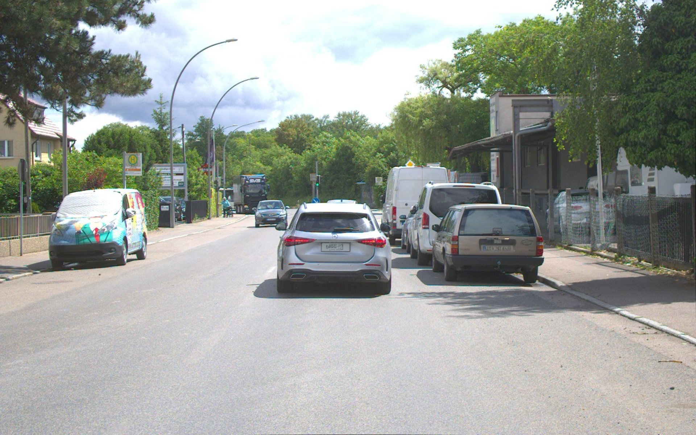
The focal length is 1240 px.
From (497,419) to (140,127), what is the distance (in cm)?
4891

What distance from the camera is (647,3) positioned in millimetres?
20737

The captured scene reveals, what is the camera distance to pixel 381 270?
18460 mm

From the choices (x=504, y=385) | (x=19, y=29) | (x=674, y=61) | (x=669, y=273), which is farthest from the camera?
(x=19, y=29)

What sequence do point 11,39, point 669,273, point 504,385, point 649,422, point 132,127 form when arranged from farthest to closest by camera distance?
point 132,127
point 11,39
point 669,273
point 504,385
point 649,422

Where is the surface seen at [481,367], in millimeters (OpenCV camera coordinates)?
(1224, 1389, 11228)

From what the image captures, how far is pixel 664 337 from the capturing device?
14.2 metres

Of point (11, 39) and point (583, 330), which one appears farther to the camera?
point (11, 39)

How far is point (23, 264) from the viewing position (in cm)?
2967

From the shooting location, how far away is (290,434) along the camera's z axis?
316 inches

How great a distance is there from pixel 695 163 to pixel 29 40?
46.5ft

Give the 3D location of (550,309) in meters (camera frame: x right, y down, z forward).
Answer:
(2.92, 1.36, 17.70)

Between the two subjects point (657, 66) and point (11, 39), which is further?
point (11, 39)

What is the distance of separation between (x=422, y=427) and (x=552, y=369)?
127 inches

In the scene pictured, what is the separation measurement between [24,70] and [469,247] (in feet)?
42.3

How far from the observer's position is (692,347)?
1321cm

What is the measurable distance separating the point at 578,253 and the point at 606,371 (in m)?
20.3

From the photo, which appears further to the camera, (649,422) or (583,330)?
(583,330)

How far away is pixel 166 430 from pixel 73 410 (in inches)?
44.5

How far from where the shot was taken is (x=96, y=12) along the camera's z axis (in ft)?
84.4

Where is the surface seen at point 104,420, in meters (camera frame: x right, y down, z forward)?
(-1.65, 1.41, 8.50)

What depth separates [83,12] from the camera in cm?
2439

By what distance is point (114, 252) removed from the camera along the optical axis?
28766 mm
